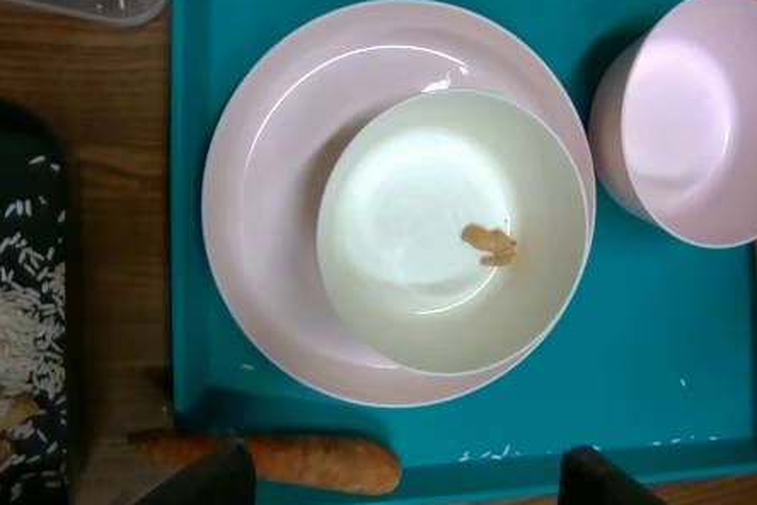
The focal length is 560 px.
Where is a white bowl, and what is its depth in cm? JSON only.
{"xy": [454, 164], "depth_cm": 26.8}
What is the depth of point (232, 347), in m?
0.262
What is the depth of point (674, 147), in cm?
30.5
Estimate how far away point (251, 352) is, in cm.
26.5
